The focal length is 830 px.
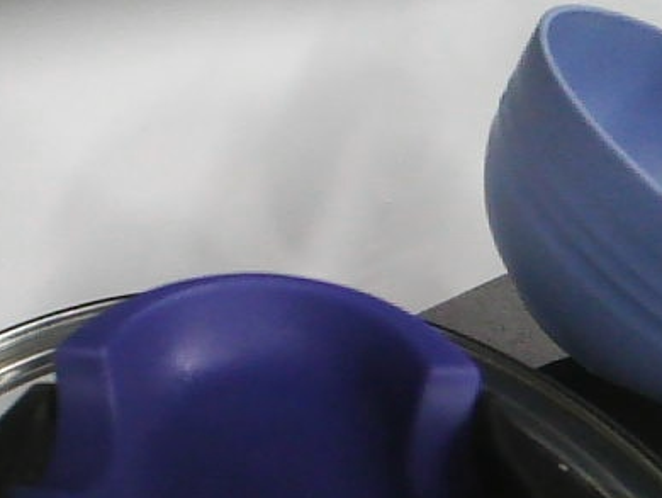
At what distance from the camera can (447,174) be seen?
21.49 inches

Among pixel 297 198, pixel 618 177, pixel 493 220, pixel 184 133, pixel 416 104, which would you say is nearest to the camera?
pixel 618 177

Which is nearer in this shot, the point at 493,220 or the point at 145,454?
the point at 145,454

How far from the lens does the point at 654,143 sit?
0.316 meters

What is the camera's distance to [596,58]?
297 mm

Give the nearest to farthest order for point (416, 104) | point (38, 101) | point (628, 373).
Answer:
1. point (628, 373)
2. point (38, 101)
3. point (416, 104)

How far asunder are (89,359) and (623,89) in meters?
0.255

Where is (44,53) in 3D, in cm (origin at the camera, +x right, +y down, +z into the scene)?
(-11.8, -8.0, 33.5)

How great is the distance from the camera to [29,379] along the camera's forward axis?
182mm

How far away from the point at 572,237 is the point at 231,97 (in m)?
0.222

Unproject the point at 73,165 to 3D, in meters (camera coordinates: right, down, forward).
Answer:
(-0.115, -0.037, 0.366)

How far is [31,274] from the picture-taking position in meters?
0.376

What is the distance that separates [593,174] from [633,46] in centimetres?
10.2

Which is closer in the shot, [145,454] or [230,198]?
[145,454]

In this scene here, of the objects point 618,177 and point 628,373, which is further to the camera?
point 628,373

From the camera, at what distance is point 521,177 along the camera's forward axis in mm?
245

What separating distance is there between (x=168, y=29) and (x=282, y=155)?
103 mm

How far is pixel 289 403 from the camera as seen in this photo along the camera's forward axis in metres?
0.116

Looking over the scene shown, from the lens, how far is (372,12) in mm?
447

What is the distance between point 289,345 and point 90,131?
272 mm

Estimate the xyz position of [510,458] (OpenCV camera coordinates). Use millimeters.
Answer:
(22, 26, 109)

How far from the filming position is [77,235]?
383 mm
